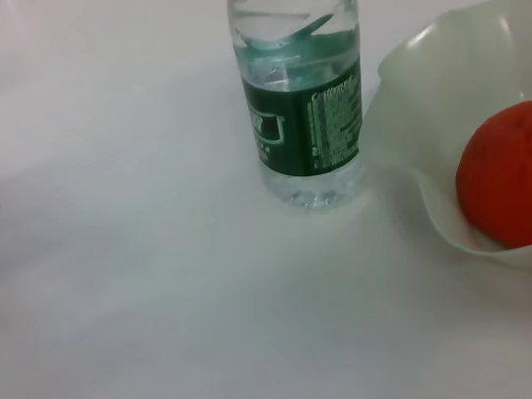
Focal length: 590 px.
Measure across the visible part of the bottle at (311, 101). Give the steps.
Actual span ~ 5.6 cm
Edges: (248, 103), (361, 100)
Span in pixels = sqrt((361 - 248)**2 + (103 - 100)**2) = 113 px
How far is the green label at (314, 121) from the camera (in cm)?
29.8
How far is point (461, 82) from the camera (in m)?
0.346
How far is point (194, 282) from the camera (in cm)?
30.6
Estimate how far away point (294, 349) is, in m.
0.268
